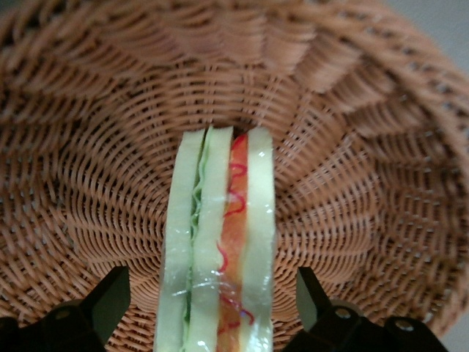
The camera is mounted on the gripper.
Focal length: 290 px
how far to strafe and how far to raise or lower to aim at the basket at (366, 147)
A) right 3.3 in, down 2.8 in B) right 3.3 in, up 2.8 in C) left 3.3 in, up 2.8 in D) left 3.3 in, down 2.8 in
=> B
If the end effector wanted to touch the sandwich at (220, 242), how should it shift along each of its own axes?
A) right 0.2 in, up 1.2 in, back 1.3 in B) right 0.2 in, down 1.2 in, back 1.3 in
=> A
